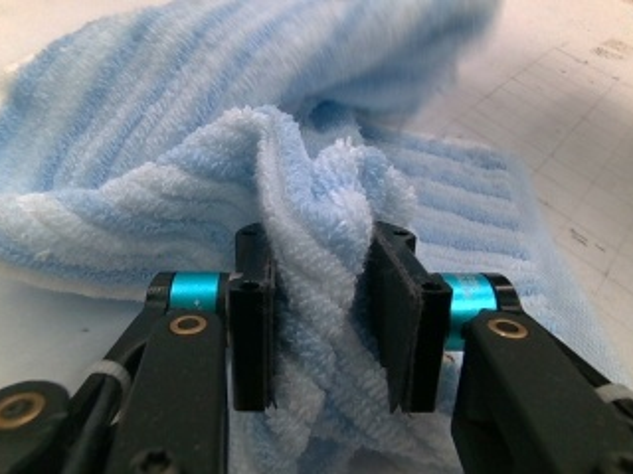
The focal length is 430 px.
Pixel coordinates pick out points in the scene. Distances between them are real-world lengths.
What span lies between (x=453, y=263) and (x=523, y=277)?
2.8 centimetres

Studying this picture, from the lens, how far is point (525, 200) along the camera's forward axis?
0.207 m

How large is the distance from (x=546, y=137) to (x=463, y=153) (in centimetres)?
6.2

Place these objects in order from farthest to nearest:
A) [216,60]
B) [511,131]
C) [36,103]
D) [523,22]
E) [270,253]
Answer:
1. [523,22]
2. [511,131]
3. [216,60]
4. [36,103]
5. [270,253]

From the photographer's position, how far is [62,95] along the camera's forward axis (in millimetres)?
106

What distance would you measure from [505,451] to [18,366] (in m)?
0.117

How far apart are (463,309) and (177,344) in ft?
0.170

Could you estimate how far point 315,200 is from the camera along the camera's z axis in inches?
3.39

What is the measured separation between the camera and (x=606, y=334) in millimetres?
167

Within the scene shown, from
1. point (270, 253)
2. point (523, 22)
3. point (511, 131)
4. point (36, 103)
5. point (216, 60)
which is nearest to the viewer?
point (270, 253)

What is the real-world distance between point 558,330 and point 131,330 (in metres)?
0.151

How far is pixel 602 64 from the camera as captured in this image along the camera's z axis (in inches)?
13.08

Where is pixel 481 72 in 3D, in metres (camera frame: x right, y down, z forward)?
(0.104, -0.105, 0.281)

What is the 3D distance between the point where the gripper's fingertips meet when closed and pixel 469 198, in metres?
0.111

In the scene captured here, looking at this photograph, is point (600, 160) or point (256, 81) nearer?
point (256, 81)

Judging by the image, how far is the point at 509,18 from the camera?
13.80 inches

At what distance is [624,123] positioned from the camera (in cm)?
27.9

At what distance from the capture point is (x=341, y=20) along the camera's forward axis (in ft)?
0.483

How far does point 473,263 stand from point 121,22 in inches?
5.78

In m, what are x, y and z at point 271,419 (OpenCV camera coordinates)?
(-0.009, 0.036, 0.083)

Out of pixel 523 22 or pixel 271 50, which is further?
pixel 523 22

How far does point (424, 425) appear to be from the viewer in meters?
0.090

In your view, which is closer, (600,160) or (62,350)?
(62,350)

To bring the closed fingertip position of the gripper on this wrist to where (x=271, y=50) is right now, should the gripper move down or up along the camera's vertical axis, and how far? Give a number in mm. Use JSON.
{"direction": "up", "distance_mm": 67}

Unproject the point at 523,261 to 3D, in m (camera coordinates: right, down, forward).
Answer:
(0.083, 0.010, 0.180)

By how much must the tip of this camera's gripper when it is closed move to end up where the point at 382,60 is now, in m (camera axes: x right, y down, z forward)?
(0.024, -0.071, 0.043)

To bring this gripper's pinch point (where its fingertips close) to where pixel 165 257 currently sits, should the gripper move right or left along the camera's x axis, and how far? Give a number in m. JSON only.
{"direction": "left", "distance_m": 0.035}
